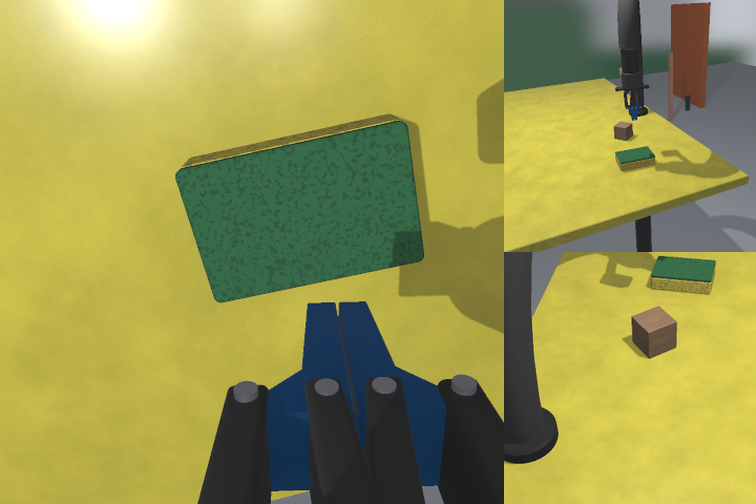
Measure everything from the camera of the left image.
The end effector reaches the sponge with its fingertips after moving 0.7 centimetres left, 0.3 centimetres up and 11.5 centimetres forward.
